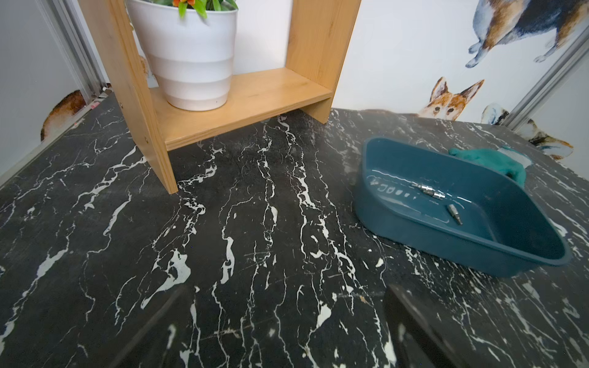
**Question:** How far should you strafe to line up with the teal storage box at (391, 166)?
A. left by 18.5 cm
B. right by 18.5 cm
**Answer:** B.

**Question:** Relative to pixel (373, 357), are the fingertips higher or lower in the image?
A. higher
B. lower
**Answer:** A.

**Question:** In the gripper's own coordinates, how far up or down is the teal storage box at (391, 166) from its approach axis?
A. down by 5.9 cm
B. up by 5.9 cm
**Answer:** A.

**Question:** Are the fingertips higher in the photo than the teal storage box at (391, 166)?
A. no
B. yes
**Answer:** A.

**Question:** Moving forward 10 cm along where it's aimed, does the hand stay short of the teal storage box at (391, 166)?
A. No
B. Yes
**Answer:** B.

